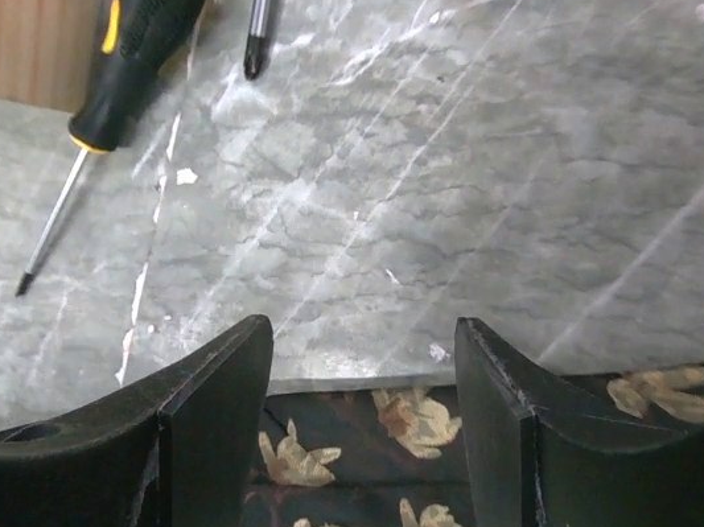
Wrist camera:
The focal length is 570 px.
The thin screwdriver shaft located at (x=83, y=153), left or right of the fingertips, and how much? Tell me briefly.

Maybe 109 millimetres to the left.

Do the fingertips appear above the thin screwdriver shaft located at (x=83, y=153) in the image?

No.

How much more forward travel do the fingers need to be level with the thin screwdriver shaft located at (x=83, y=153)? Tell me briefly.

88 millimetres or so.

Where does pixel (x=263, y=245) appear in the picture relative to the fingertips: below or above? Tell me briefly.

In the picture, pixel (x=263, y=245) is above the fingertips.

